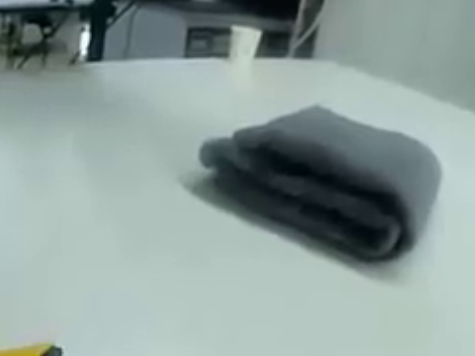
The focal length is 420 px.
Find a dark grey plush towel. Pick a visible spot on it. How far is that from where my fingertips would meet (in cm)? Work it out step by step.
Where the fingertips would meet: pixel (324, 338), depth ≈ 12.8 cm
Dark grey plush towel: pixel (352, 185), depth ≈ 31.0 cm
Forward = object depth - fingertip depth = 31.0 - 12.8 = 18.2 cm
Right of the fingertips ≈ 3.6 cm
Down from the fingertips ≈ -4.0 cm
Straight-line distance = √(forward² + right² + down²) = √(18.2² + 3.6² + (-4.0)²) = 19.0 cm
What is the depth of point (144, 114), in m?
0.518
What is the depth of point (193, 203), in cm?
34.9
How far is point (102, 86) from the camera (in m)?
0.591
